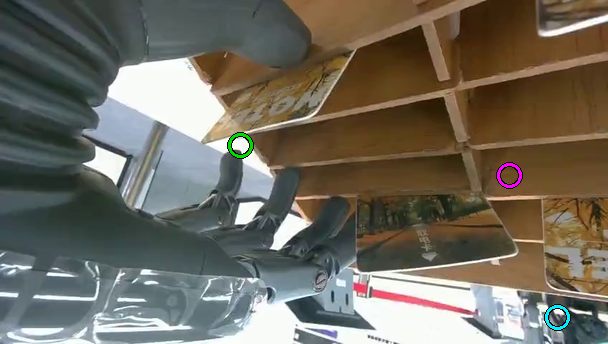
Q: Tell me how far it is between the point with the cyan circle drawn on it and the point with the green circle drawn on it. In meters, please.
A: Approx. 2.092 m
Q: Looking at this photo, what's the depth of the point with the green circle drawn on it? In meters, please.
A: Approx. 0.414 m
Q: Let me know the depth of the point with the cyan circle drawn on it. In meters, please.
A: Approx. 1.670 m
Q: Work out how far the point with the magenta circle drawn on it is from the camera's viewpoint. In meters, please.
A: Approx. 0.120 m
